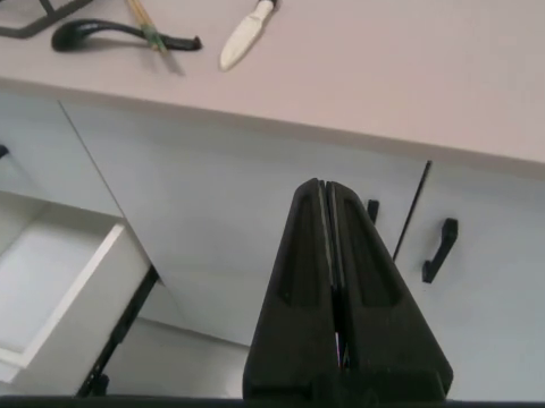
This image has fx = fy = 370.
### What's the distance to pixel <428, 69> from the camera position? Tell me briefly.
Roughly 0.414 metres from the viewpoint.

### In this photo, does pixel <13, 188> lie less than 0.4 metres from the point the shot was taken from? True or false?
False.

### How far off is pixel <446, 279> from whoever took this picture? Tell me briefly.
About 0.478 metres from the camera.

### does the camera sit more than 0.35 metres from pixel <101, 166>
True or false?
True.

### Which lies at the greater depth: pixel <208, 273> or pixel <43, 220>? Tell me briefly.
Pixel <43, 220>.

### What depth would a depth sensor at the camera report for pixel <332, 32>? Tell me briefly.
Around 0.490 metres.

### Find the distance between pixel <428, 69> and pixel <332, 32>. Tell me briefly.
0.146 metres or so.

